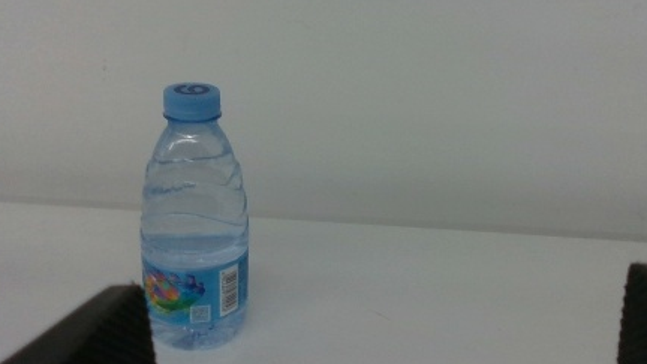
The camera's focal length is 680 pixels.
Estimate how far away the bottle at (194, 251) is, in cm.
42.9
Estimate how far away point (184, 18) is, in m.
0.617
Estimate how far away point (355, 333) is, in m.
0.467
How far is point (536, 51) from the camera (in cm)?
62.6
